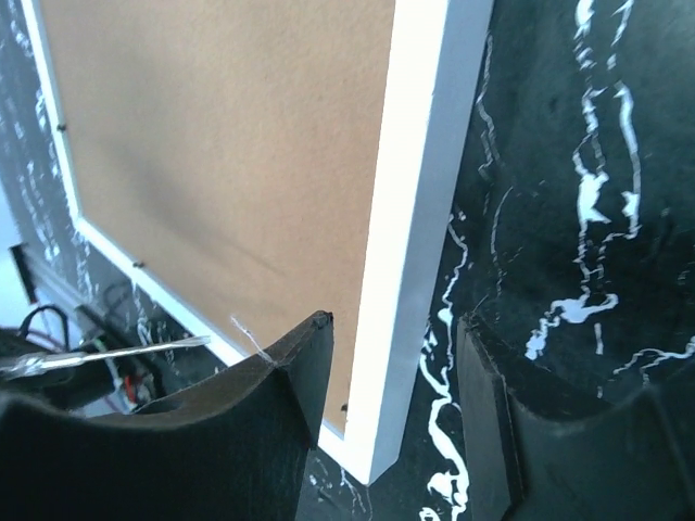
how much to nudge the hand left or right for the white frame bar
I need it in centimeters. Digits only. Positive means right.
1.5
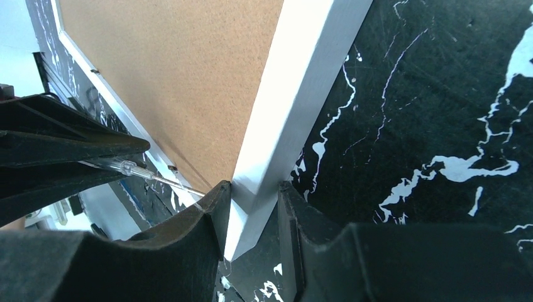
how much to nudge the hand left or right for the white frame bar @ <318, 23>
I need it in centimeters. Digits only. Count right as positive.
2.5
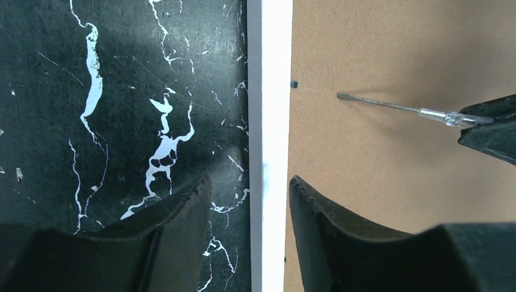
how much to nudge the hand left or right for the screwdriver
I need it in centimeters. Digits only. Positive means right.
12.5
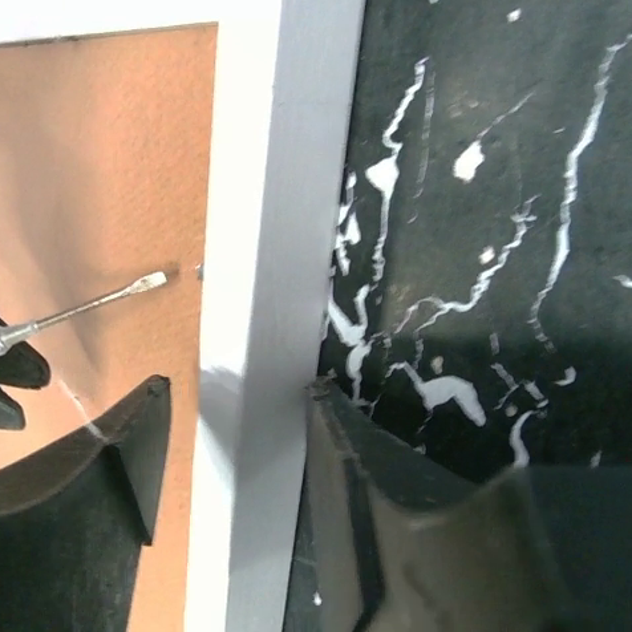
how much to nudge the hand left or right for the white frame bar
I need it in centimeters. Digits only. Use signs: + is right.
1.3
